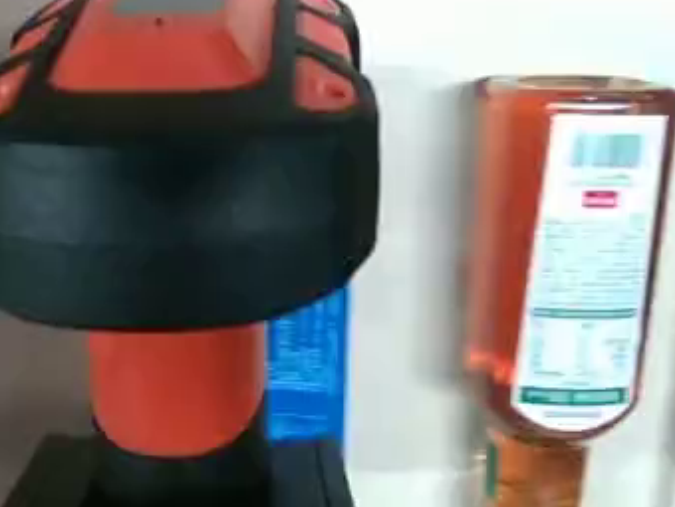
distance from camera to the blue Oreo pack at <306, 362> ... 11.3 inches
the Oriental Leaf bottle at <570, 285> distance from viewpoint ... 11.1 inches
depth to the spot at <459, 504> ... 14.9 inches
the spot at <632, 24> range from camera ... 12.4 inches
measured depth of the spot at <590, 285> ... 11.1 inches
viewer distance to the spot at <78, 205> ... 3.1 inches
